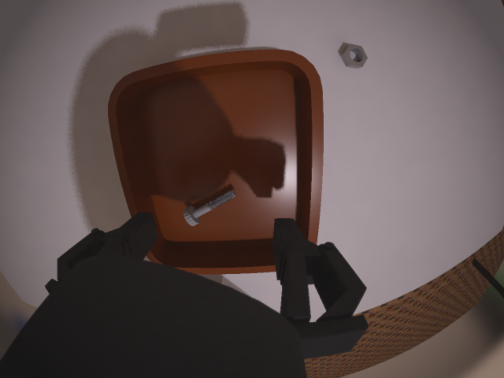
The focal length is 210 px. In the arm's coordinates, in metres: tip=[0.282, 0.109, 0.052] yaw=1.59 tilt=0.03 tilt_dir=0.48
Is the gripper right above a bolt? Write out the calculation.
Bolt: pixel (194, 214)
Going straight down, the gripper lands at: (220, 200)
Offset right in the image ~ -0.018 m
Offset up in the image ~ -0.007 m
Image right, in the arm's axes = (cos(yaw), sin(yaw)) = (cos(1.59), sin(1.59)) = (-0.019, 1.000)
Image up, in the arm's axes = (-sin(yaw), cos(yaw)) = (-1.000, -0.019)
Move = offset right * image right + offset up * image up = -0.018 * (-0.019, 1.000) + (-0.007) * (-1.000, -0.019) = (0.007, -0.018) m
Goal = tip + move = (0.282, 0.109) + (0.007, -0.018) = (0.289, 0.091) m
Length of the move = sqrt(0.007**2 + (-0.018)**2) = 0.019 m
Lined up (within 0.02 m)? 0.019 < 0.02, so yes
